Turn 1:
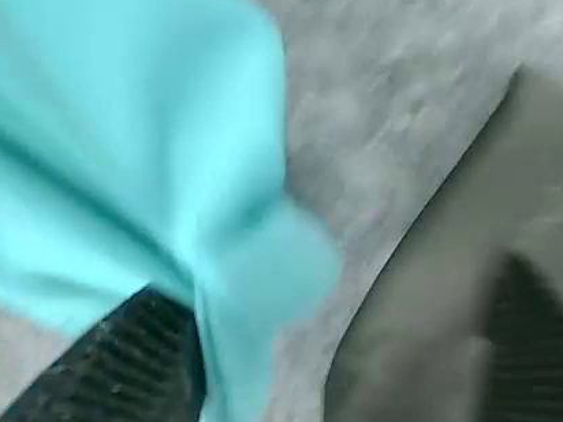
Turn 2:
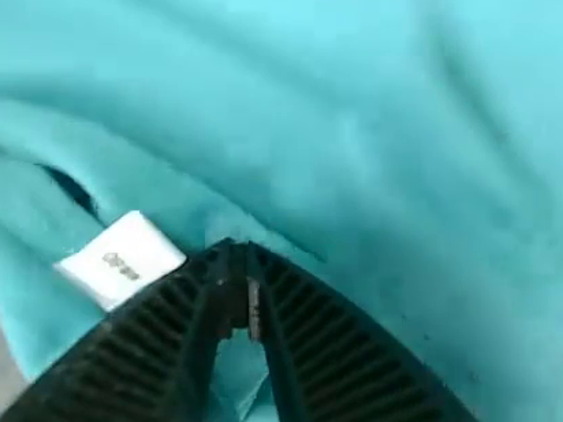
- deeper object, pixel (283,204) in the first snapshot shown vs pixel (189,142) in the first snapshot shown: pixel (283,204) in the first snapshot shown
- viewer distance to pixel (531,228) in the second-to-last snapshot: 0.21 m
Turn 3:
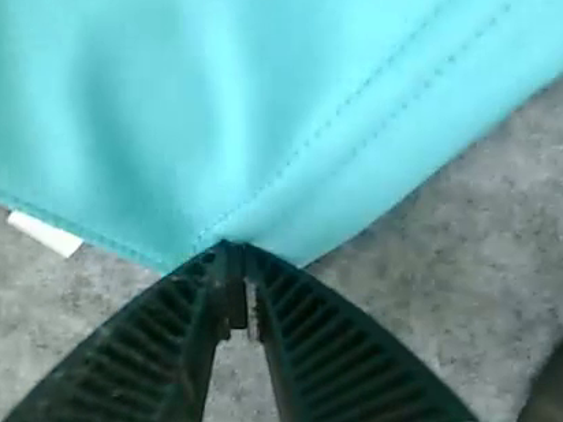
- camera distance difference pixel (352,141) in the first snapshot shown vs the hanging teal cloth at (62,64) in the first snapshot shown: 0.03 m
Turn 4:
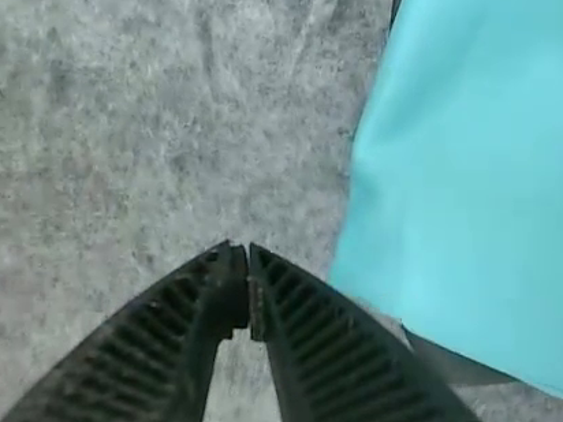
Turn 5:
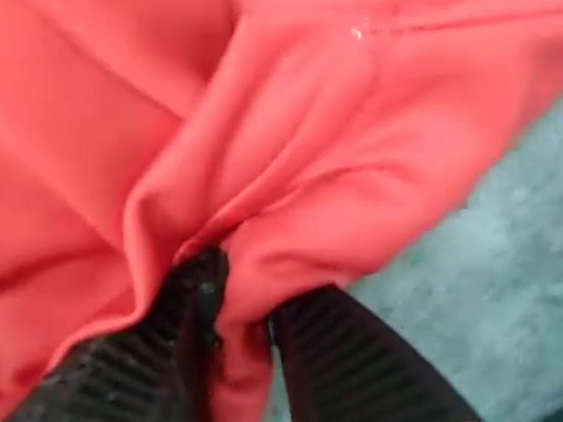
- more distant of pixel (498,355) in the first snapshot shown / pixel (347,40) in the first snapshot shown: pixel (347,40) in the first snapshot shown
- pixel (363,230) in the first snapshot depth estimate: 0.22 m
